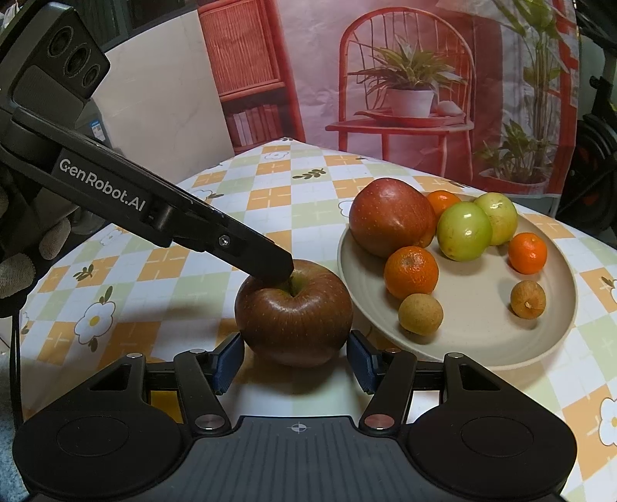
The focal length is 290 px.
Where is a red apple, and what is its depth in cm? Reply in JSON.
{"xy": [296, 323], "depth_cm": 12.4}
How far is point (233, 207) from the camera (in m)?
0.351
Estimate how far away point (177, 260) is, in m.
0.285
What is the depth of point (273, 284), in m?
0.134
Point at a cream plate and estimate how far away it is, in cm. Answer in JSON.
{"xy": [481, 326], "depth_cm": 16.1}
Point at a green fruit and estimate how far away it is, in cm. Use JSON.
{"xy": [463, 227], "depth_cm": 18.6}
